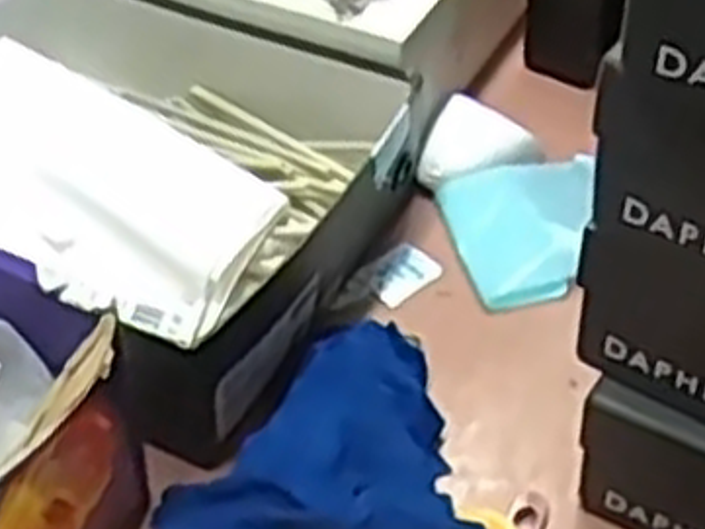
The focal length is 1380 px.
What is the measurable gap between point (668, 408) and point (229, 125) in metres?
0.375

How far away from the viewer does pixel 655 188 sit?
1.843 ft

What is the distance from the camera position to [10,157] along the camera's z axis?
0.845m

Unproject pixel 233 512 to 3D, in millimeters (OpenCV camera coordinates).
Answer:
(-59, 123, 685)

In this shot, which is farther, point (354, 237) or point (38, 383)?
point (354, 237)

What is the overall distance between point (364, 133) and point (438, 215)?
0.070 metres

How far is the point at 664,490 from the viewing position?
26.61 inches

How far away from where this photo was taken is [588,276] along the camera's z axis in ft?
2.064

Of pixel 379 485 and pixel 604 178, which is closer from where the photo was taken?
pixel 604 178

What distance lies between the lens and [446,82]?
0.901 metres

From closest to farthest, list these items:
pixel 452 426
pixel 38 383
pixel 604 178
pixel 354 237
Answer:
pixel 604 178
pixel 38 383
pixel 452 426
pixel 354 237

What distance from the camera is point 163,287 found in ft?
2.645

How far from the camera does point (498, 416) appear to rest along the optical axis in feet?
2.496

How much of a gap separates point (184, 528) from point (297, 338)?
5.23 inches

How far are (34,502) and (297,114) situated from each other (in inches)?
13.64

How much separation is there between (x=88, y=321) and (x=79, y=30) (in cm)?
34.2

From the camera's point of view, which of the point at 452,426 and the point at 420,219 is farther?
the point at 420,219

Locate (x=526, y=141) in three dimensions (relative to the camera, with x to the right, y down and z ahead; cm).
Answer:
(11.1, -7.8, 88.4)

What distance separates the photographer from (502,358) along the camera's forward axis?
2.622 feet

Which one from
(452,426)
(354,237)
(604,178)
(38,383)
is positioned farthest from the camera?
(354,237)

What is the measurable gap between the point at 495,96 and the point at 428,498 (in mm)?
373

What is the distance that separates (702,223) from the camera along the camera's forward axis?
1.831 ft

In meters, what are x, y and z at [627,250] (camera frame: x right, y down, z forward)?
(0.119, -0.006, 0.600)
